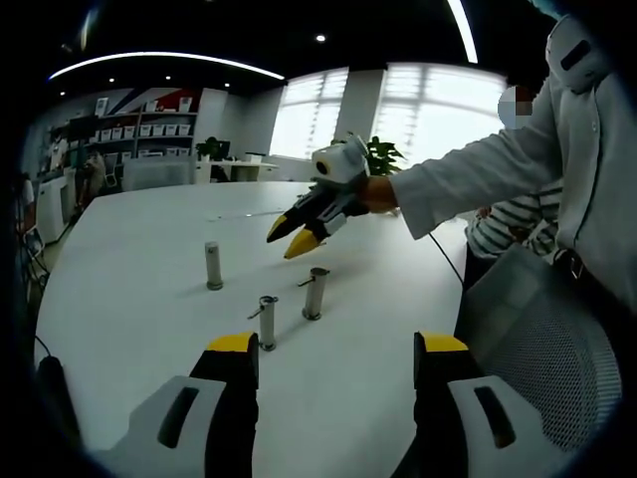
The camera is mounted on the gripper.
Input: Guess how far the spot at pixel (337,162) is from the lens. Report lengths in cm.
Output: ~28.1 centimetres
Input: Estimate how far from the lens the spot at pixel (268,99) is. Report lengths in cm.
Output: ~395.2 centimetres
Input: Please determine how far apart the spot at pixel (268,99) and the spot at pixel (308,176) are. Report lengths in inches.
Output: ~99.5 inches
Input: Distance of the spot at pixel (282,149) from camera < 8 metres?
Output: yes
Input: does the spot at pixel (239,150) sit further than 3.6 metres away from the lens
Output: yes
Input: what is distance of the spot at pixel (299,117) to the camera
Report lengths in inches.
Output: ~139.3 inches
